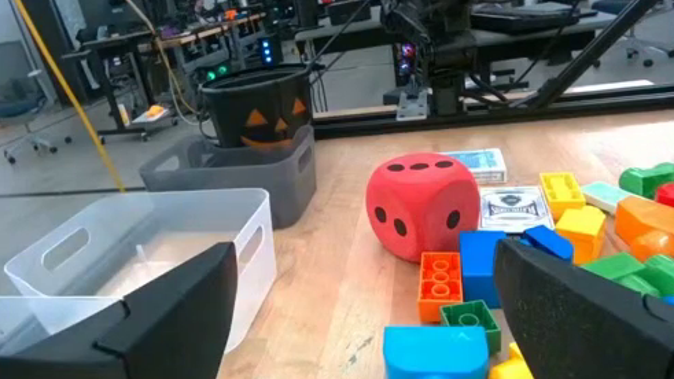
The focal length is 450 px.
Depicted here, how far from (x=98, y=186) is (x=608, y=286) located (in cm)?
349.6

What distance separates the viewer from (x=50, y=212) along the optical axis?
2826 millimetres

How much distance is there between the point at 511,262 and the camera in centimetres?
10.0

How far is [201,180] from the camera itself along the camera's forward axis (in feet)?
1.647

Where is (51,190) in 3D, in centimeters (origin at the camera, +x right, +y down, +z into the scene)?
(-211.5, 0.5, 319.1)

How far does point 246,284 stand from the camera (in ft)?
1.161

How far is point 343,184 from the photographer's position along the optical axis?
59.2 cm

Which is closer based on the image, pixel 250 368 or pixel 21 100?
pixel 250 368

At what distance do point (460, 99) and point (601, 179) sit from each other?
0.287 meters

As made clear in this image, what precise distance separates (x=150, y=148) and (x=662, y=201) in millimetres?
3847

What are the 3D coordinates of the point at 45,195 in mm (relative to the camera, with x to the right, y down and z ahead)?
(-2097, 45, 3104)

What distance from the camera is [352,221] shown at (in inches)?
19.65

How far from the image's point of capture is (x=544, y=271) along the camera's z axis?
0.288 ft

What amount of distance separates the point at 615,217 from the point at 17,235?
3.063 m

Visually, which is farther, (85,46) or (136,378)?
(85,46)

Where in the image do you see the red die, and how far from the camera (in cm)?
(423,206), 36.5 cm

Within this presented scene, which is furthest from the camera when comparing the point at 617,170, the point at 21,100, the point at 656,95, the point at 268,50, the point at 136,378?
the point at 268,50

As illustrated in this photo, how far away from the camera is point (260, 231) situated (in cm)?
38.2
